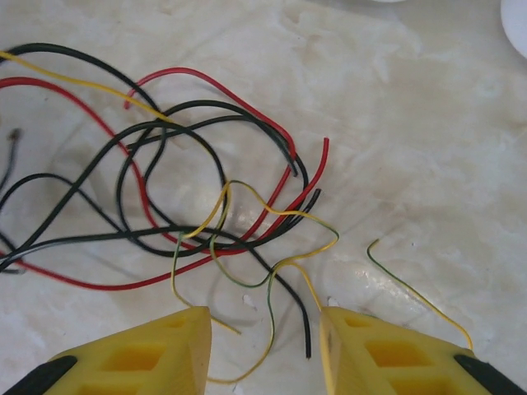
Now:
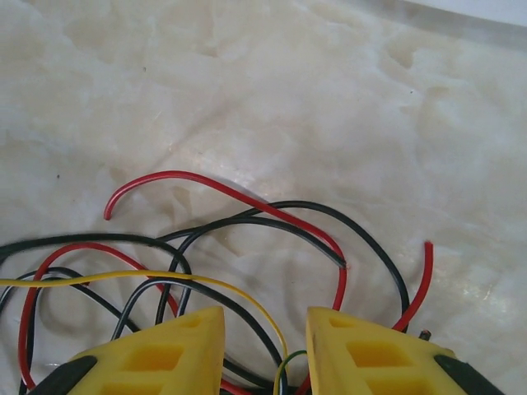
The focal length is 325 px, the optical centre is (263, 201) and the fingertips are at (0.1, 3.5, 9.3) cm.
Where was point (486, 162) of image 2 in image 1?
[345, 81]
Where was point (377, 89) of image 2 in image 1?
[277, 36]
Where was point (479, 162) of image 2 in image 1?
[341, 81]
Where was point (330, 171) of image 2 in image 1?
[247, 88]
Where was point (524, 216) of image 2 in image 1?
[367, 113]
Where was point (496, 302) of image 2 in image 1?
[355, 170]
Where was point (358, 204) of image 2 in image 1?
[265, 109]
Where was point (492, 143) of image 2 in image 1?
[347, 69]
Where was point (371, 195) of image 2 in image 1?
[274, 103]
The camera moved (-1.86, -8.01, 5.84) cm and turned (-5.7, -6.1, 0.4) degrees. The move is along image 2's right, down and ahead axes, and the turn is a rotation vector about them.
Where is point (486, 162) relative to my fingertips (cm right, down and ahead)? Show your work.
In image 1: (345, 81)
Lens distortion: small
Corrected for the turn = (345, 81) rotated by (5.7, 6.1, -0.4) degrees = (387, 37)
Shift in y = 37 - 162 = -125 px
Pixels from centre = 37 - 201 = -164 px
Depth = (focal length * move down - pixels from centre * move ahead) / shift = (325 * (-8.01) - (-164) * 5.84) / (-125) = (-2603.25 - (-957.76)) / (-125) = -1645.49 / (-125) = 13.2 cm
Right of the camera = (x - centre x) * depth / focal length = (486 - 263) * 13.2 / 325 = 9.1 cm
Down from the camera = (y - centre y) * depth / focal length = (162 - 201) * 13.2 / 325 = -1.6 cm
From the fingertips = (right, down, depth) - fingertips = (9.1, -1.6, 13.2) - (0.1, 3.5, 9.3) = (9.0, -5.1, 3.9) cm
Is that point where the fingertips would close? no
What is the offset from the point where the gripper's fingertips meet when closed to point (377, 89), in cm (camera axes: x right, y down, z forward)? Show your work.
In image 1: (277, 36)
Lens distortion: small
Corrected for the turn = (277, 36) rotated by (5.7, 6.1, -0.4) degrees = (312, -9)
Shift in y = -9 - 89 = -98 px
Pixels from centre = -9 - 201 = -210 px
Depth = (focal length * move down - pixels from centre * move ahead) / shift = (325 * (-8.01) - (-210) * 5.84) / (-98) = (-2603.25 - (-1226.4)) / (-98) = -1376.85 / (-98) = 14.0 cm
Right of the camera = (x - centre x) * depth / focal length = (377 - 263) * 14.0 / 325 = 4.9 cm
Down from the camera = (y - centre y) * depth / focal length = (89 - 201) * 14.0 / 325 = -4.8 cm
From the fingertips = (right, down, depth) - fingertips = (4.9, -4.8, 14.0) - (0.1, 3.5, 9.3) = (4.8, -8.3, 4.7) cm
Is that point where the fingertips would close? no
